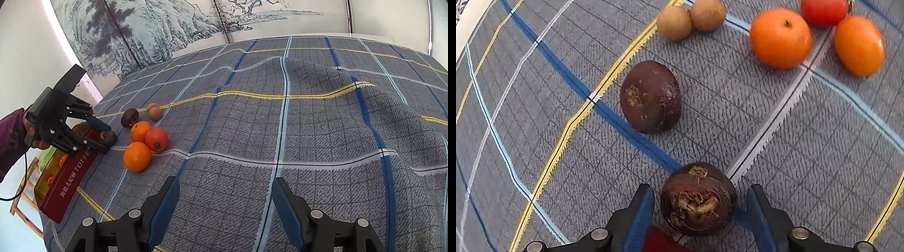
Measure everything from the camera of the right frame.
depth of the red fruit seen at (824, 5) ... 12 cm.
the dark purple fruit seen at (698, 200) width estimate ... 4 cm.
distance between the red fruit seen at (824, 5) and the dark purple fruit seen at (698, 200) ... 14 cm.
